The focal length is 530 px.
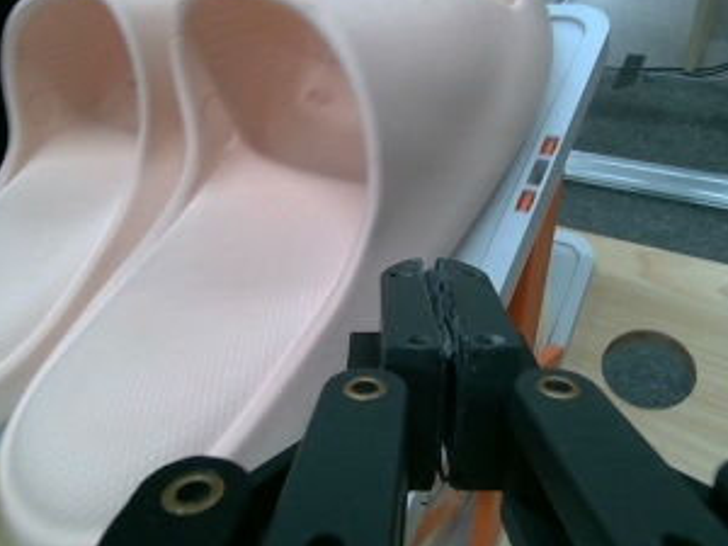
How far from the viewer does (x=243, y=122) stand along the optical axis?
0.656 ft

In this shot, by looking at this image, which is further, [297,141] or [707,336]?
[707,336]

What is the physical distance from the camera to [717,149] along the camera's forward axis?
1.146m

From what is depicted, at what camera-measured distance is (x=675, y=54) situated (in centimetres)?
135.7

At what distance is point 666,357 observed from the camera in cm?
30.1

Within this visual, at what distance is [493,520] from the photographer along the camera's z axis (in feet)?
0.749

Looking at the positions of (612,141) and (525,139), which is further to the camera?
(612,141)

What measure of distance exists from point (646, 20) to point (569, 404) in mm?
1774

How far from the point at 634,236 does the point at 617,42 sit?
2.322 feet

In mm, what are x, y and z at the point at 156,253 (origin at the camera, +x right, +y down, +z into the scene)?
(-74, -7, 191)

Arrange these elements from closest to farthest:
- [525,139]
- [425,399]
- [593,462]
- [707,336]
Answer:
[593,462], [425,399], [525,139], [707,336]

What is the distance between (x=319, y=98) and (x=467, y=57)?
59 millimetres

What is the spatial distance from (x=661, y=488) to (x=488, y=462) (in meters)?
0.030

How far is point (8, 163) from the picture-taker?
0.236 m

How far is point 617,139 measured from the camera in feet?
4.099

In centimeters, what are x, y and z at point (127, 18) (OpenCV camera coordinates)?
(-7.6, -8.2, 17.3)

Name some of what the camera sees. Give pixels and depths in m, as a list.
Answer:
- rack (554, 144): 0.182 m
- pink slippers (178, 253): 0.190 m

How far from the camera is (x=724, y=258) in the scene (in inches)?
39.12
